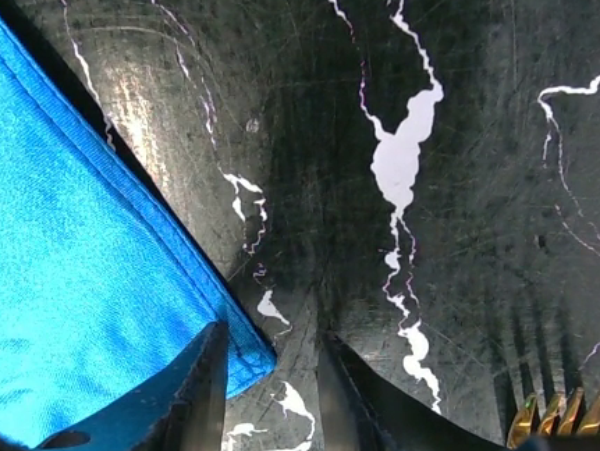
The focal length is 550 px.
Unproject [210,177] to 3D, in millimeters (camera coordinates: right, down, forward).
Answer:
(-21, -11, 131)

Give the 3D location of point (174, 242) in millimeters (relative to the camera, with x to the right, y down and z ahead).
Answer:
(-32, 4, 137)

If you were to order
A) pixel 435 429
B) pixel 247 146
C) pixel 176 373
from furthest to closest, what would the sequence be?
pixel 247 146, pixel 176 373, pixel 435 429

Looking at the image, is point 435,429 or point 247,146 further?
point 247,146

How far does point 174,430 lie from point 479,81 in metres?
0.09

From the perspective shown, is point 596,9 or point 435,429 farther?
point 596,9

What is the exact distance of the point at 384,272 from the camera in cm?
13.9

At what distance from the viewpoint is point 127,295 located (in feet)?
0.47

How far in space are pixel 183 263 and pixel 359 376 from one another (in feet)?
0.19

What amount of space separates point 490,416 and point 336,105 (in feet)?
0.33

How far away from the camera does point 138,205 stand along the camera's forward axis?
0.437ft

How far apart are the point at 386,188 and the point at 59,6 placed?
8.2 centimetres

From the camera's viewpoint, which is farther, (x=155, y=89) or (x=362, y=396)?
(x=155, y=89)

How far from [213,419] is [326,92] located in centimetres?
7.6

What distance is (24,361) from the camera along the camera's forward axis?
15.5cm

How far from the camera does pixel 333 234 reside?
0.444 ft

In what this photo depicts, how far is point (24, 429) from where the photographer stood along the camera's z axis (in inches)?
6.56

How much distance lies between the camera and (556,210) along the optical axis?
0.13 m

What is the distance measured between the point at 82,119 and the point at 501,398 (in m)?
0.13

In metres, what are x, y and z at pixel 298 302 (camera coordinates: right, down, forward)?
(0.000, 0.021, 0.144)

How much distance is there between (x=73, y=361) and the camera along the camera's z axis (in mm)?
154

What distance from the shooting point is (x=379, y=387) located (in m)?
0.10

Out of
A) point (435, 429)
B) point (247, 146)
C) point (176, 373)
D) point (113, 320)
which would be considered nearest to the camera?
point (435, 429)
